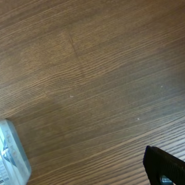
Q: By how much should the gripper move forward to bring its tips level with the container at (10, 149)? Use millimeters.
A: 130mm
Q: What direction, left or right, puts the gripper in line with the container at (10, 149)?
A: Left
